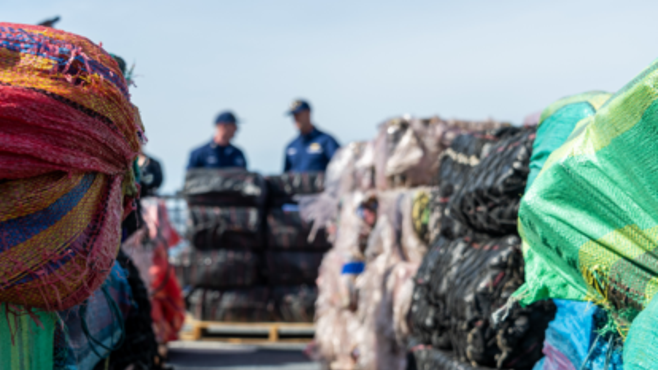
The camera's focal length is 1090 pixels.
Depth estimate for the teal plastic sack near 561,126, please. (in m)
3.13
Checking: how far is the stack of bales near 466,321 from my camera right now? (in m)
3.53
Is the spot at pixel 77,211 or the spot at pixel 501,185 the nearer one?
spot at pixel 77,211
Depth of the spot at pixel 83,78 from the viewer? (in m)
2.37
